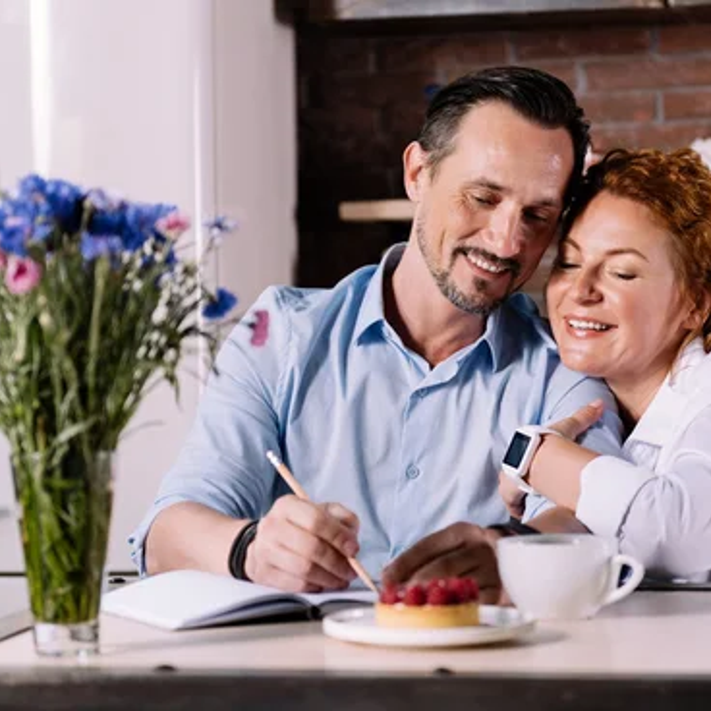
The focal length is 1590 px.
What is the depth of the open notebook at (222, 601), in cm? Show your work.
Opposite edges: (102, 601), (374, 601)
Real size ≈ 25.5 cm
Size in the image = 374 − 102 = 272 px
Distance = focal length × real size ÷ size in the image = 1590 × 25.5 ÷ 272 = 149.1 cm
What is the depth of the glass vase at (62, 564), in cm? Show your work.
Opposite edges: (67, 449), (67, 656)
Real size ≈ 16.8 cm
Size in the image = 656 − 449 = 207 px
Distance = focal length × real size ÷ size in the image = 1590 × 16.8 ÷ 207 = 129.0 cm
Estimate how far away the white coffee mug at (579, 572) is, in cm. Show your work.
Opposite edges: (500, 579), (644, 573)
Real size ≈ 13.1 cm
Size in the image = √((644 − 500)² + (579 − 573)²) = 144 px
Distance = focal length × real size ÷ size in the image = 1590 × 13.1 ÷ 144 = 144.6 cm
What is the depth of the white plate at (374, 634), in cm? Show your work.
Opposite edges: (322, 629), (534, 626)
Real size ≈ 17.5 cm
Size in the image = √((534 − 322)² + (629 − 626)²) = 212 px
Distance = focal length × real size ÷ size in the image = 1590 × 17.5 ÷ 212 = 131.2 cm
